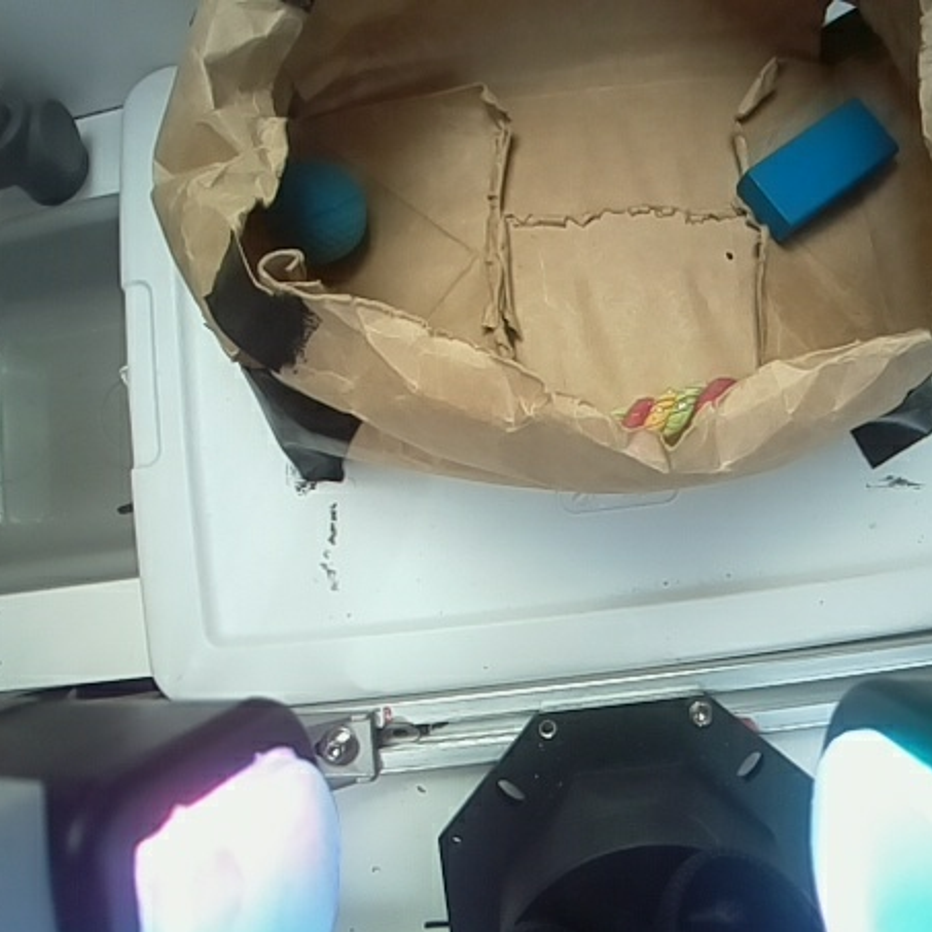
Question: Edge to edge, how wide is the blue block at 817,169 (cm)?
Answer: 3.2 cm

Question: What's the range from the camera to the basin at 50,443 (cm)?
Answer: 32.6 cm

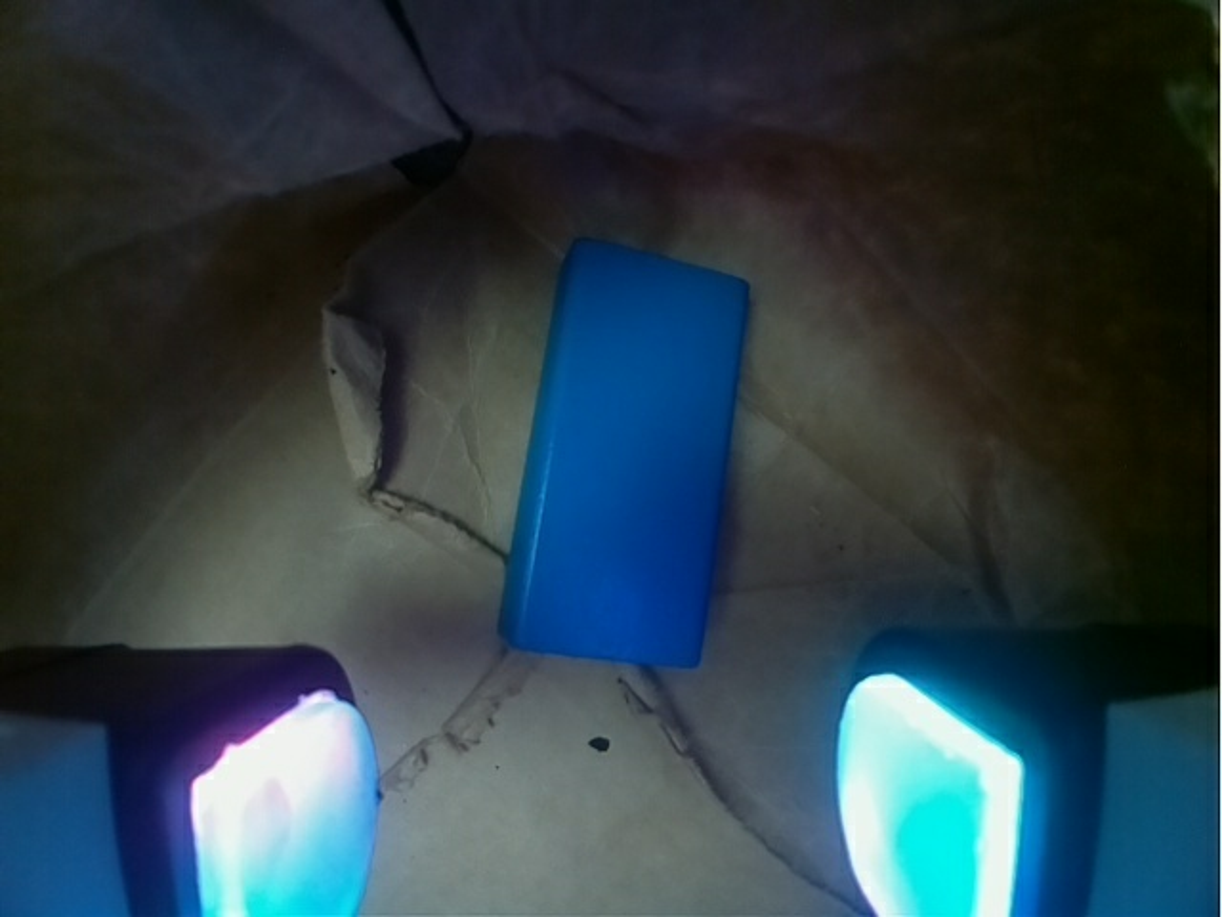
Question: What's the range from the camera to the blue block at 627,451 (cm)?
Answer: 9.3 cm

